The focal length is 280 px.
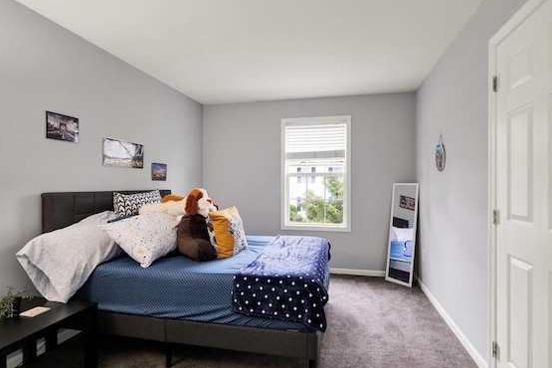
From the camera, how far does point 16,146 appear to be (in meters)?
2.16

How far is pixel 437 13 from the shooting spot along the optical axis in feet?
7.19

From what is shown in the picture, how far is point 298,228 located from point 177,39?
2.91 m

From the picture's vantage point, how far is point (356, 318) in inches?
109

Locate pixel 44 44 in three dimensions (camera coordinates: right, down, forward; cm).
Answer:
(-185, -112, 236)

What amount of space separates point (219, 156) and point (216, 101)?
2.84 ft

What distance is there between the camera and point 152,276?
6.84ft

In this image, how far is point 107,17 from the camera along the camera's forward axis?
2350 millimetres

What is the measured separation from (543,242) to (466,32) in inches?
71.3

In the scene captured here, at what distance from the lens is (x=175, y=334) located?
2030 mm

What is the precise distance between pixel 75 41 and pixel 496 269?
12.3 ft

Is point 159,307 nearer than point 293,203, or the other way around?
point 159,307

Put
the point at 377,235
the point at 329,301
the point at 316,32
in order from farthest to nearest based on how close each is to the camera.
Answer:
the point at 377,235, the point at 329,301, the point at 316,32

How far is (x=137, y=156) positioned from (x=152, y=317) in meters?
1.93

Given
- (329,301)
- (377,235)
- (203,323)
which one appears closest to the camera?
(203,323)

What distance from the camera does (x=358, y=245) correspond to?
4128 millimetres

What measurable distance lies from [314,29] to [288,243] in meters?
1.99

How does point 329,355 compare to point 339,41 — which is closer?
point 329,355

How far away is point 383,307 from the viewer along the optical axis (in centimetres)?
301

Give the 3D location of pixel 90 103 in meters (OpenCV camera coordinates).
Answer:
(-1.73, -0.75, 2.74)

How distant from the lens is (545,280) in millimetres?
1312

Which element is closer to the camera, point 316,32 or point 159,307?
point 159,307

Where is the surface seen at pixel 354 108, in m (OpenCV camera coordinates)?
(1.17, -1.11, 4.17)
